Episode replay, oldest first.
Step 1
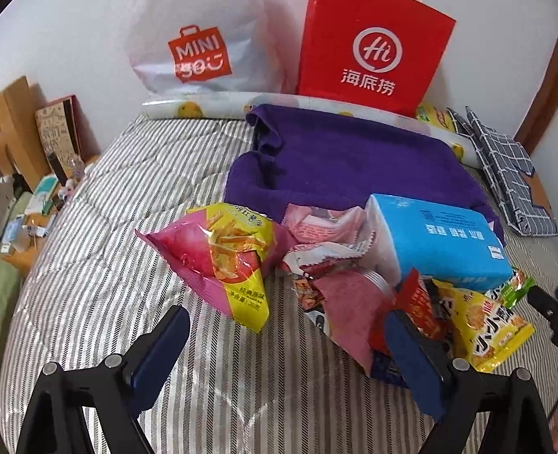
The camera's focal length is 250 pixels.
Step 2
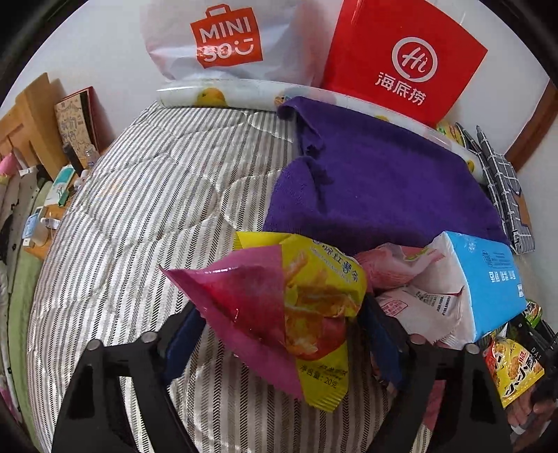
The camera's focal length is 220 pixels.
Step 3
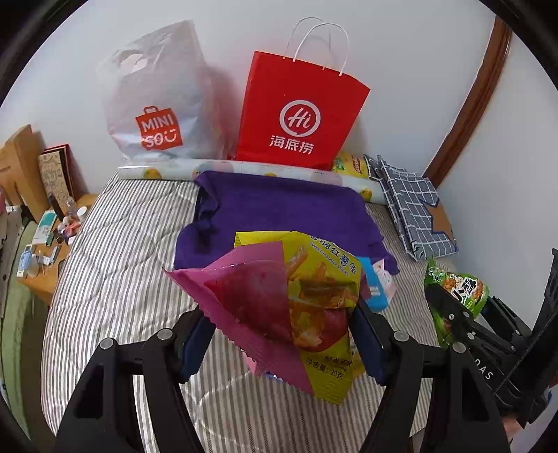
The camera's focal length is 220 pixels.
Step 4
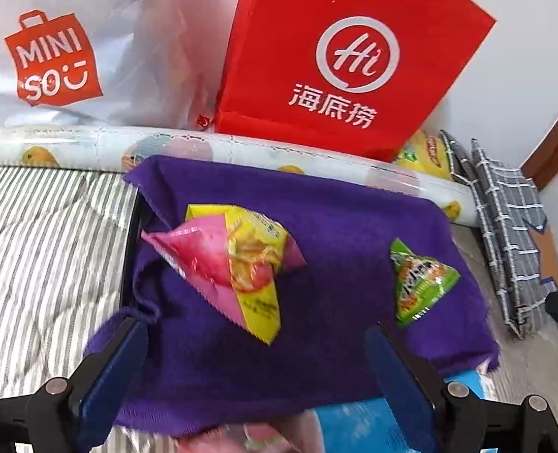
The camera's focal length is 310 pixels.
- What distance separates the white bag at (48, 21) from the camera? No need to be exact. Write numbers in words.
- Sixteen centimetres
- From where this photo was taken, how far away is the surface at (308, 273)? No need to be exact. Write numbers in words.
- Twenty-seven centimetres
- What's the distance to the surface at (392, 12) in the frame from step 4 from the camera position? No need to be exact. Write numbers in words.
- Twenty-three centimetres
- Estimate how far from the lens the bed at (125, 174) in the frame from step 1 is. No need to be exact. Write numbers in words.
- Twenty-eight centimetres
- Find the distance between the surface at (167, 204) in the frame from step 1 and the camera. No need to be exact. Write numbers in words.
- Twenty-five centimetres
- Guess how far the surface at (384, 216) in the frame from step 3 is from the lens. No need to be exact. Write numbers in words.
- Fifty-two centimetres
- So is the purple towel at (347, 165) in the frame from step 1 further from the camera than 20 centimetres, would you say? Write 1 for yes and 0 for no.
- 1
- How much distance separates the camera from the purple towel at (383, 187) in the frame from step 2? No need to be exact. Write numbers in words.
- Twenty-two centimetres
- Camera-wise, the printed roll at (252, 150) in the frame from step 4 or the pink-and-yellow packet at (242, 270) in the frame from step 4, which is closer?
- The pink-and-yellow packet
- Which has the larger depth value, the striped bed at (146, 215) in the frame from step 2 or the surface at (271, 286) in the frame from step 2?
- The striped bed at (146, 215) in the frame from step 2
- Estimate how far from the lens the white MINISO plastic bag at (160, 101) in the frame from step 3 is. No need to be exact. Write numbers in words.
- Twenty-eight centimetres
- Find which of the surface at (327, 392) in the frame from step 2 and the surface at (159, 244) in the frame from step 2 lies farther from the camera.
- The surface at (159, 244) in the frame from step 2
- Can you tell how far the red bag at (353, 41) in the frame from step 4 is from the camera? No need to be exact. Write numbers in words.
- Twenty-five centimetres
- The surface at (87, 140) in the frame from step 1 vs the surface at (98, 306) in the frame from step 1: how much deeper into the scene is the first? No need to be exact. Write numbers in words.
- Thirty-nine centimetres
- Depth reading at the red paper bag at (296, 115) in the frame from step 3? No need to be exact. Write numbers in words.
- Thirty-nine centimetres
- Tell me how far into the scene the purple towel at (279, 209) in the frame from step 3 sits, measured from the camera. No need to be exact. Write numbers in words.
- Forty-one centimetres
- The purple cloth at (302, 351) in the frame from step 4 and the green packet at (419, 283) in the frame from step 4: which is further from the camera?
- The green packet
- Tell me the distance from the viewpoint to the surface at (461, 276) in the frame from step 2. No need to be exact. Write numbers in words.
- Eleven centimetres
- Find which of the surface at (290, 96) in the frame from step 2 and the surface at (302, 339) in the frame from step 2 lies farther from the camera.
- The surface at (290, 96) in the frame from step 2
